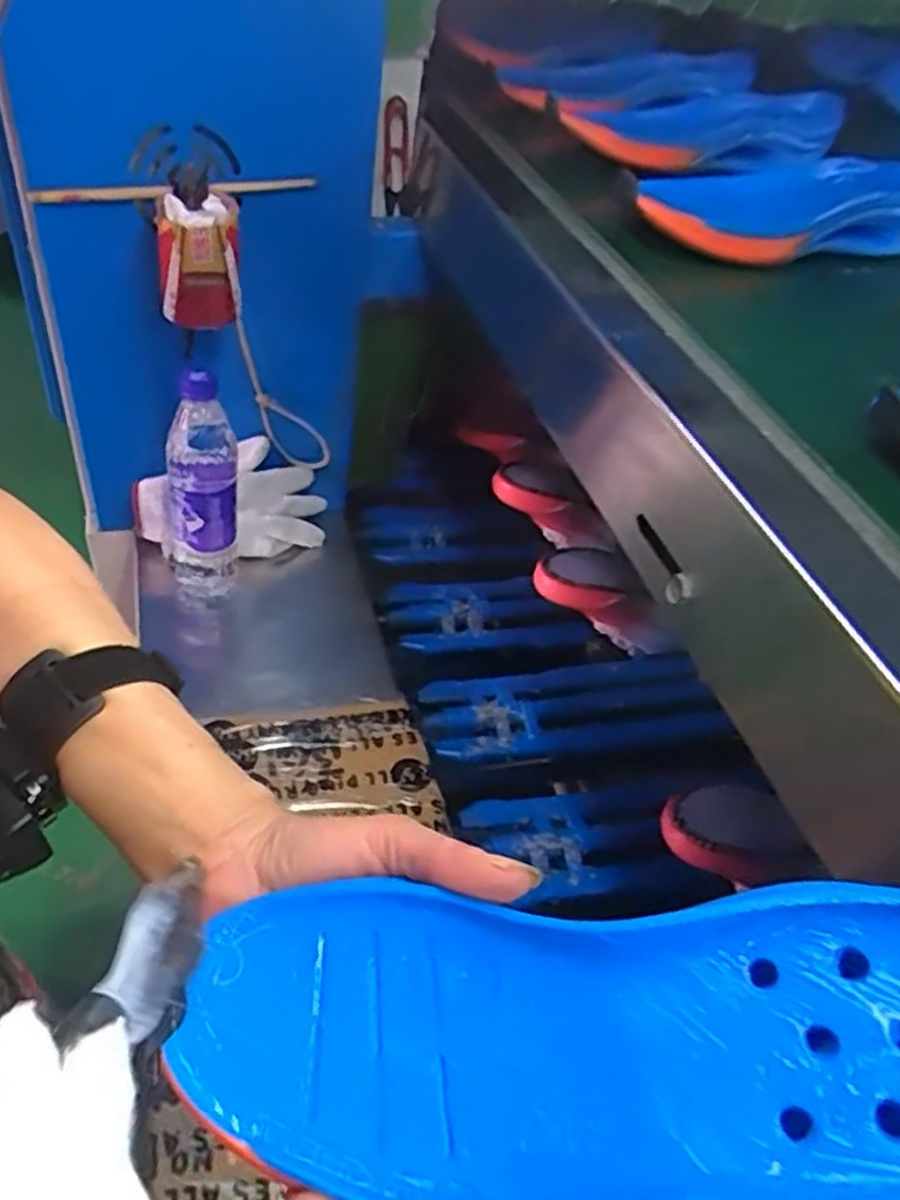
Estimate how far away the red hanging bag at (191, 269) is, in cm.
65.9
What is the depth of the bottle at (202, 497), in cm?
76.1
